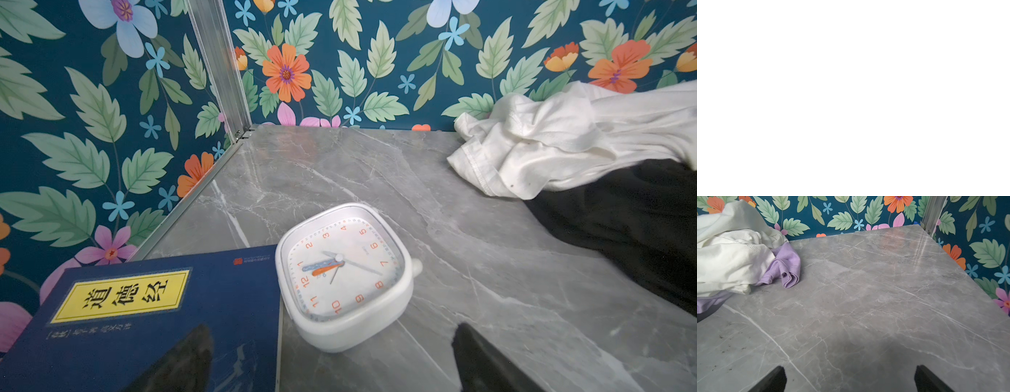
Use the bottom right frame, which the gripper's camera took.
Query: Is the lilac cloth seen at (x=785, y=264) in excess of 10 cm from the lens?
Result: yes
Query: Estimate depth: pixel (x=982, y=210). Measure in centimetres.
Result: around 28.7 cm
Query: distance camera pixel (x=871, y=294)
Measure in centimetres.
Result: around 24.4 cm
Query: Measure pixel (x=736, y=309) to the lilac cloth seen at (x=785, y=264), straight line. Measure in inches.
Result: around 4.6 in
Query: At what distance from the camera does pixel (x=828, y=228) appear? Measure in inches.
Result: around 16.5 in
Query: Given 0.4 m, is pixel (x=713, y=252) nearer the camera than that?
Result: yes
